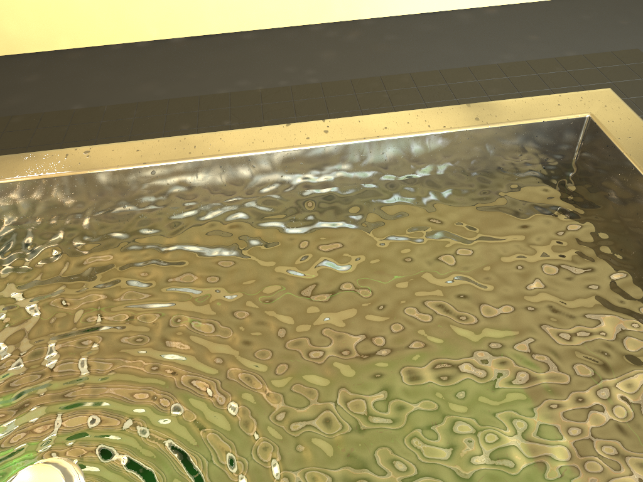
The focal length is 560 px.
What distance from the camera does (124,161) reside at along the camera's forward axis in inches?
44.4

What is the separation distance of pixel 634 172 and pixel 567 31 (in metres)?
2.48

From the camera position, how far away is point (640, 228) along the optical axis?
1.04 meters

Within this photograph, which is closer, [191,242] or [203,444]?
[203,444]

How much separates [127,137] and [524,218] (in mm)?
2004

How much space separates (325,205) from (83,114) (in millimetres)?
2036

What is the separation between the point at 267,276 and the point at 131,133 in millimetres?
1831

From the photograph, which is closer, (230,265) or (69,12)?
(230,265)

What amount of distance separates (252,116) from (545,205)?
1779mm

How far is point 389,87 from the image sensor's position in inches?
110

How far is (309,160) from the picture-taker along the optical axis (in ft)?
3.80

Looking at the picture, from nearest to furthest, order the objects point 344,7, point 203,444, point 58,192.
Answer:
point 203,444, point 58,192, point 344,7

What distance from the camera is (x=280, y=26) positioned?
3.38 meters

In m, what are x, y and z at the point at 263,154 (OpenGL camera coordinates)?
(-0.12, 0.16, -1.13)

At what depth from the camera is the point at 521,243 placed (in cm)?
106

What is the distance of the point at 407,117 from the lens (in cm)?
119

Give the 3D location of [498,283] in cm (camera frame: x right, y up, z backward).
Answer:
(32, -9, -99)

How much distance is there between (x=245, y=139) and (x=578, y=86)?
7.04ft

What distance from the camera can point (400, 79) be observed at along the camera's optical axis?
9.33 feet

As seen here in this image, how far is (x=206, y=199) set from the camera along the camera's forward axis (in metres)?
1.19

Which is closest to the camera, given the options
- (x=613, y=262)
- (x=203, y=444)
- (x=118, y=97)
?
(x=203, y=444)

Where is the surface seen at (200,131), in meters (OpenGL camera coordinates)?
(-0.56, 0.47, -2.58)
